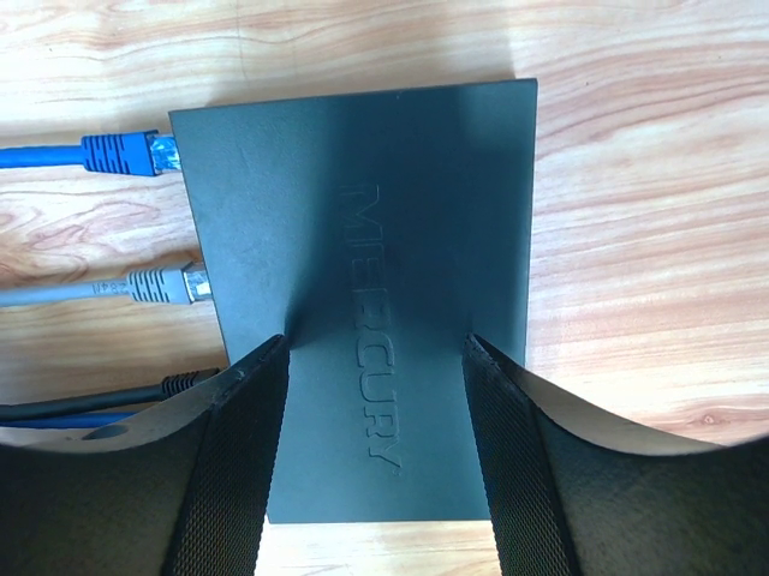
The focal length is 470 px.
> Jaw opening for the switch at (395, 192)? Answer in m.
Roughly 0.097 m.
